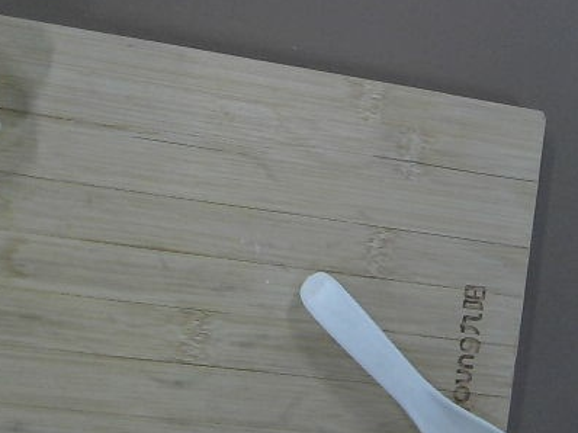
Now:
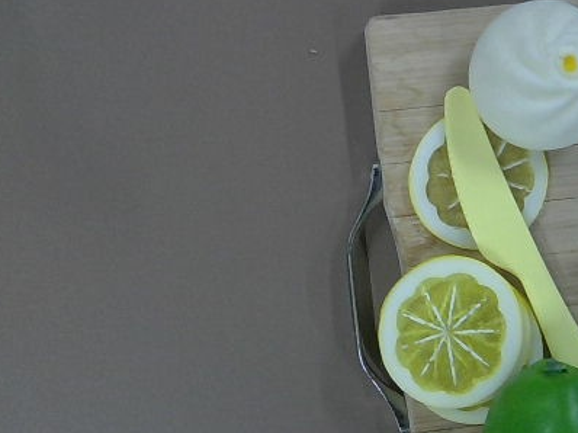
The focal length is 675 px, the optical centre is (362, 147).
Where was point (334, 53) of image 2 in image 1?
out of view
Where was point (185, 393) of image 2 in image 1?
out of view
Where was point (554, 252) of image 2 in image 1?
out of view
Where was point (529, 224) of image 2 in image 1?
out of view
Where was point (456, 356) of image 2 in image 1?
out of view
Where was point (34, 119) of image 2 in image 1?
out of view
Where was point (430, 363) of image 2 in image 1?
out of view
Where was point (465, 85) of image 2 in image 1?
out of view
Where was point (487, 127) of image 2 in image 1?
out of view
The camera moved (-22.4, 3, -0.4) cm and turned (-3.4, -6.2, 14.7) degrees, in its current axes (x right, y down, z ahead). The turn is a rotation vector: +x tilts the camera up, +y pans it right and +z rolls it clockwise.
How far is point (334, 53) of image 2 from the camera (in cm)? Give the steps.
Same point in image 1: out of view, so can't triangulate
Depth by eye ≈ 30.5 cm
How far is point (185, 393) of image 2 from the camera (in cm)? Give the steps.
Same point in image 1: out of view, so can't triangulate
Depth by eye ≈ 29.3 cm
